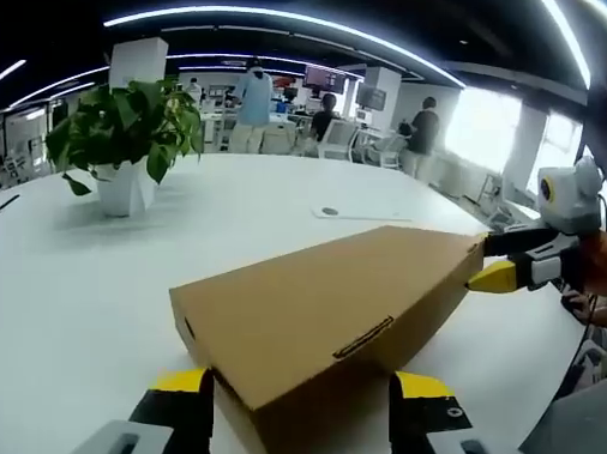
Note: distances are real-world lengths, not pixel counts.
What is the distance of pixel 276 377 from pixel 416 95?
6037mm

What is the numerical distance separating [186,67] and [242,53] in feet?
4.783

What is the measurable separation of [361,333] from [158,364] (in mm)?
228

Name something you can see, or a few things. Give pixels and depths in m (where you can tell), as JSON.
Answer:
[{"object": "flat white strip", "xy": [361, 213], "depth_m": 0.637}, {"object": "potted plant", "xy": [125, 137], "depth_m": 0.351}, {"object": "big white table", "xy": [52, 292]}]

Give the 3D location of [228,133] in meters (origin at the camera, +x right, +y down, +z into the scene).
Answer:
(-0.865, -1.110, 2.731)

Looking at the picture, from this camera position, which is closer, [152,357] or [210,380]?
[210,380]

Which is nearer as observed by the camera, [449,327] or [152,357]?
[152,357]

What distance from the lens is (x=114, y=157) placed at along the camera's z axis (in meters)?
0.357

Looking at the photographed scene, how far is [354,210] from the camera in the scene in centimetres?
64.8

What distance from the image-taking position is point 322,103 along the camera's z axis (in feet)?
8.692

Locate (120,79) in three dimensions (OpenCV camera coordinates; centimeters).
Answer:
(-349.1, -301.4, 331.9)

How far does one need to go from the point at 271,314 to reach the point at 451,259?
150mm

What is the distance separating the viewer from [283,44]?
448.7 cm

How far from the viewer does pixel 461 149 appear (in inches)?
157.89

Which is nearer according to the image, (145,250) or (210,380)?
(210,380)

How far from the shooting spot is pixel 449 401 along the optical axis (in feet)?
0.214

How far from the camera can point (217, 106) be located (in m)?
4.586

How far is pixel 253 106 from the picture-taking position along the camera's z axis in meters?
2.409
